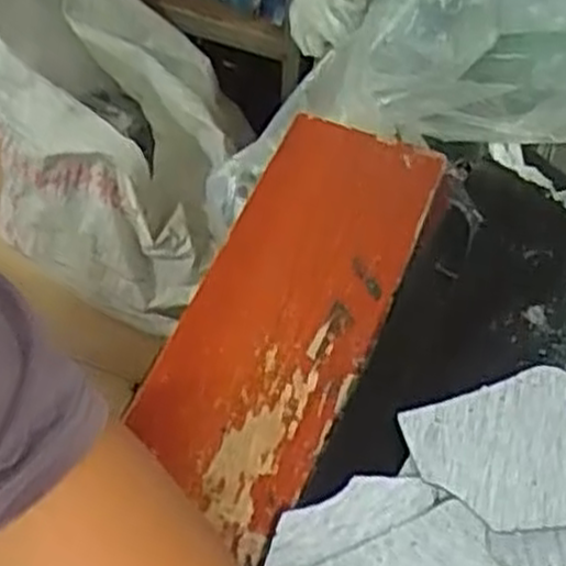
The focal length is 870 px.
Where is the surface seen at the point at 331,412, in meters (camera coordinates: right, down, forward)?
(0.026, 0.070, 0.476)

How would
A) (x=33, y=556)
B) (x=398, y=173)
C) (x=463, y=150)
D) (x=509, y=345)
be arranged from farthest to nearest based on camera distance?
(x=463, y=150), (x=398, y=173), (x=509, y=345), (x=33, y=556)

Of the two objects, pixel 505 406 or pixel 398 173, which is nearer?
pixel 505 406

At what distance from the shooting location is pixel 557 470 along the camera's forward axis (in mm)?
448

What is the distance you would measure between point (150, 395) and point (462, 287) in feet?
0.634

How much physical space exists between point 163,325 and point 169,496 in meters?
1.162

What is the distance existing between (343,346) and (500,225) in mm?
134

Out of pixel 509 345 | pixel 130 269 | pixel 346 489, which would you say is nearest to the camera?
pixel 346 489

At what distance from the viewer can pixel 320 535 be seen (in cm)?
43.7

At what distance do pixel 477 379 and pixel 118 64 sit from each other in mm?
1065

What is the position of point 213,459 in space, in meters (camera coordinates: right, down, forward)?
(-0.036, 0.091, 0.459)

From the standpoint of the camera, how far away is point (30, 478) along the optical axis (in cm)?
33.1

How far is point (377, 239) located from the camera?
0.540 metres

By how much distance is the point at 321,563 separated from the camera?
1.403 feet

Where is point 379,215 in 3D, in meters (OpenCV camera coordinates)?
(0.062, -0.043, 0.550)

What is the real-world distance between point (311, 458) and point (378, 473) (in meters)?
0.037

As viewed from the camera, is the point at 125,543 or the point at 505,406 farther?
the point at 505,406

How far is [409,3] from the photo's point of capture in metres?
0.715

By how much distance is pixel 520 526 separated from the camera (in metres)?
0.431

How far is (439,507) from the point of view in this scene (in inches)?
17.75

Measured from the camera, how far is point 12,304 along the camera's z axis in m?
0.345

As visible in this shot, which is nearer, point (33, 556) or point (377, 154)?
point (33, 556)

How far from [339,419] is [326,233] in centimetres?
12.5
